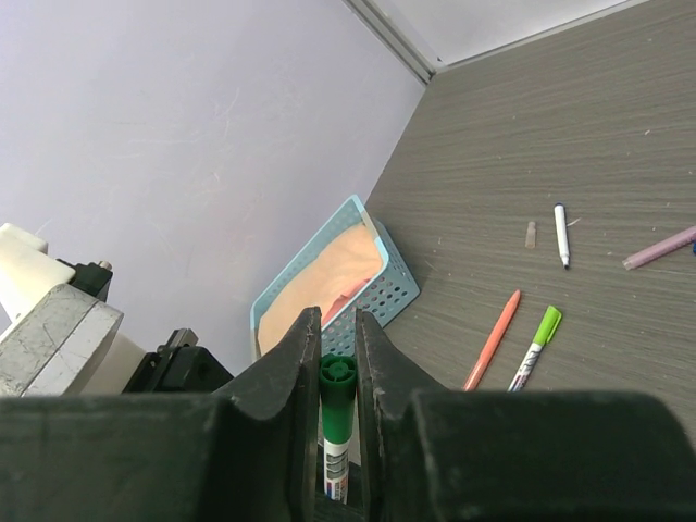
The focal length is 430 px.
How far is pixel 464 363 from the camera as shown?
48.7cm

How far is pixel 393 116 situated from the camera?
0.903m

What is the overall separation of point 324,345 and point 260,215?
12.06 inches

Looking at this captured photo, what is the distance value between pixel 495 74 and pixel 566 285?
1.414ft

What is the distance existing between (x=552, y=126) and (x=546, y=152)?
0.043 m

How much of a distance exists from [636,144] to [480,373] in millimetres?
296

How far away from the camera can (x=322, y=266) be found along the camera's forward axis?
0.691 metres

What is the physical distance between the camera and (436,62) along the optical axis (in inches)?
34.83

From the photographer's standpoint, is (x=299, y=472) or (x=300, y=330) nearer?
(x=299, y=472)

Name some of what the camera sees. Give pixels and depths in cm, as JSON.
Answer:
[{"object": "blue basket", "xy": [375, 272], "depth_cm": 57.8}]

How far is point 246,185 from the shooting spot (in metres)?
0.772

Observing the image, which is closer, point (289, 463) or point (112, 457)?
point (112, 457)

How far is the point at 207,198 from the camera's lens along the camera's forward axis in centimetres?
74.2

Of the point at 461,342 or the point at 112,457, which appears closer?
the point at 112,457

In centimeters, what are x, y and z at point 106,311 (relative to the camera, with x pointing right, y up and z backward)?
(-7.9, -1.5, -14.2)

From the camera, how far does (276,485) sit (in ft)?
0.201

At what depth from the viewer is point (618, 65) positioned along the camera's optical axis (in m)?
0.518

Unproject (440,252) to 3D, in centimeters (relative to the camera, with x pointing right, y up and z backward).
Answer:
(13.9, 1.9, -60.2)
